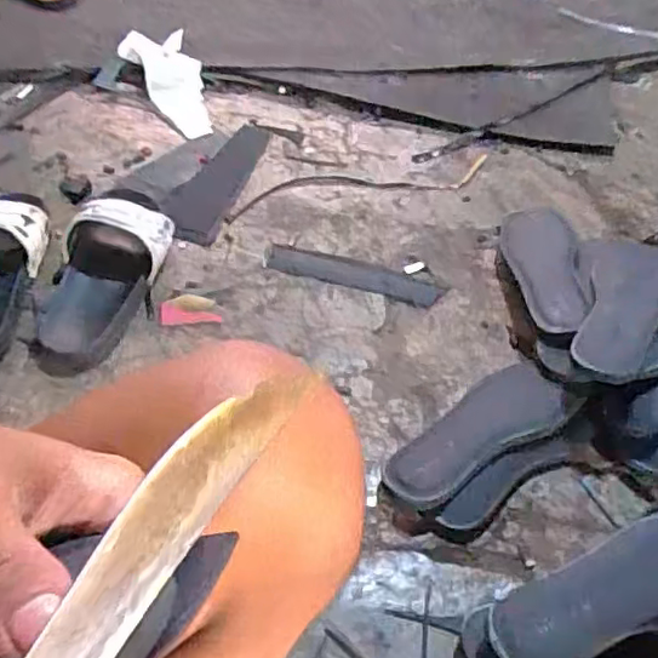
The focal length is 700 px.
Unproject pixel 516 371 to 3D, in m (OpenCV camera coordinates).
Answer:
(0.208, 0.047, 0.763)

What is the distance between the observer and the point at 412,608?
59.0cm

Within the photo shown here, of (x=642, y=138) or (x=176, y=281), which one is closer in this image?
(x=176, y=281)

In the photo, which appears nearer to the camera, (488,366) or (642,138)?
(488,366)

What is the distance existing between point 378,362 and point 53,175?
0.508 metres

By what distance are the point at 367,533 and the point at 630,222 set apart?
626mm

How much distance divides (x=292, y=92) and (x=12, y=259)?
1.755ft

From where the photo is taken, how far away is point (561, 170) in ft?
3.449

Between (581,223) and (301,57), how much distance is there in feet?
1.802

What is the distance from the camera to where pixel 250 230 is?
35.66 inches

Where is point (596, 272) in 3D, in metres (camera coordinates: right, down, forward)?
(0.317, -0.067, 0.803)

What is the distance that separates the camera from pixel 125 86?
3.525 feet

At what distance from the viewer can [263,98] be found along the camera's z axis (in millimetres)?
1112

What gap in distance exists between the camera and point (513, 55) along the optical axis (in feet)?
4.005

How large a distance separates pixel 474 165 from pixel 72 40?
0.669 m

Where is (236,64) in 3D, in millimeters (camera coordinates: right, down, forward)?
(-155, -446, 1167)

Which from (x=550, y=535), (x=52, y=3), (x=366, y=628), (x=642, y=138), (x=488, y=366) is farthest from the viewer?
(x=52, y=3)

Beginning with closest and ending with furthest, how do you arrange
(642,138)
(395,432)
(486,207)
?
(395,432) < (486,207) < (642,138)

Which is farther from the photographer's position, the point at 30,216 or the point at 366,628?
the point at 30,216

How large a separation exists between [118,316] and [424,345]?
34.6cm

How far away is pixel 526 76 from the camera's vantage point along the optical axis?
1181 mm

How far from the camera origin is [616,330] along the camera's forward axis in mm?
719

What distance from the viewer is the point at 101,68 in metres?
1.086
